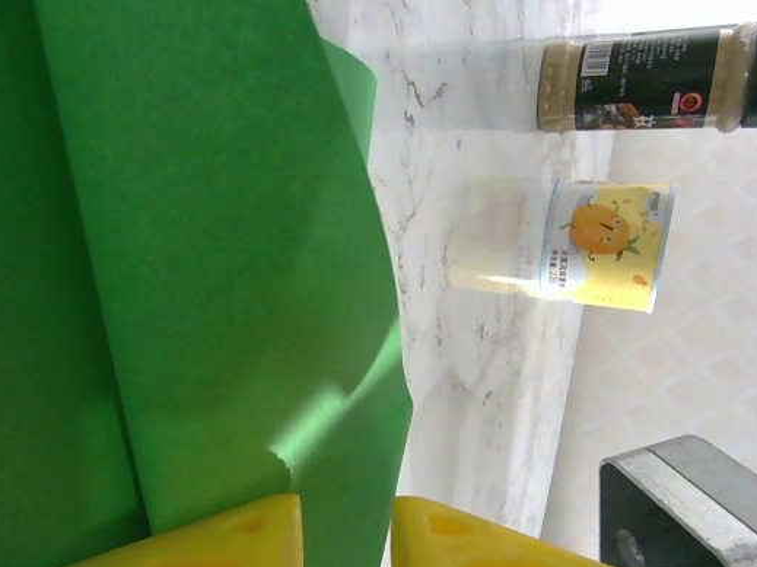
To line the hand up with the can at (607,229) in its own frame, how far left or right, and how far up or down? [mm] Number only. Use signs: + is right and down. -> [140, 24]
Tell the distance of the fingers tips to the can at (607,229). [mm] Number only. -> 275
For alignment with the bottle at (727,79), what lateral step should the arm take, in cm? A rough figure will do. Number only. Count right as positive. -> 14
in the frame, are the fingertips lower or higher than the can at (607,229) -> Lower.
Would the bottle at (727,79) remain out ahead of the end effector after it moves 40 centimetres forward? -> No.
